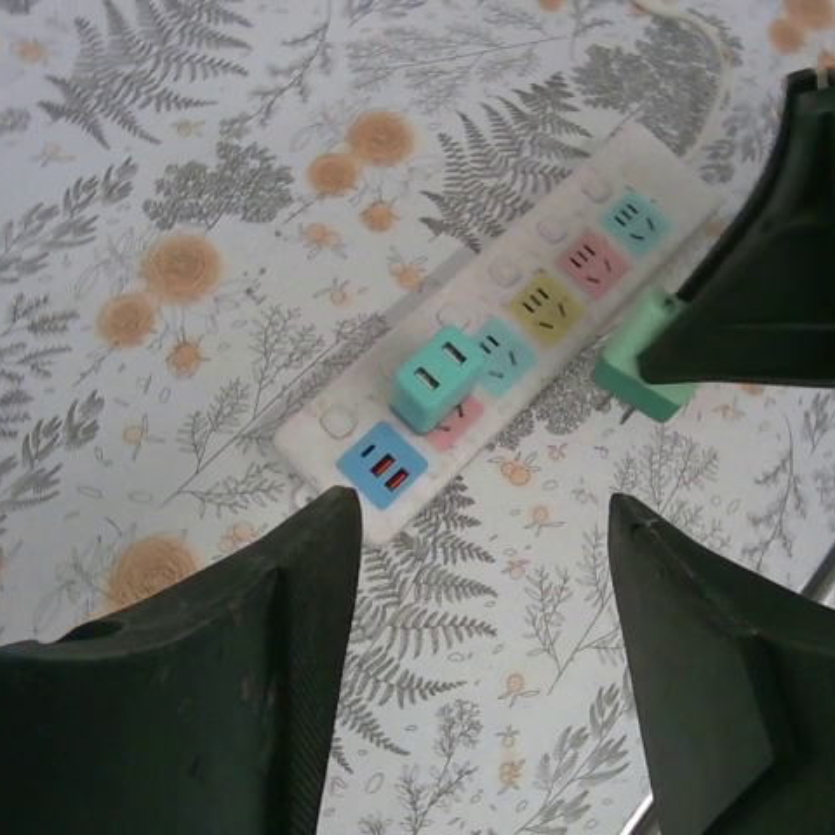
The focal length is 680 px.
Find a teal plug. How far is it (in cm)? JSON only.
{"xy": [442, 373], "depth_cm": 31.1}
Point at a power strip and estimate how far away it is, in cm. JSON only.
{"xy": [555, 279], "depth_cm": 38.7}
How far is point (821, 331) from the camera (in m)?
0.249
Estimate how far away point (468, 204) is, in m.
0.426
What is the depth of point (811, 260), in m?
0.237
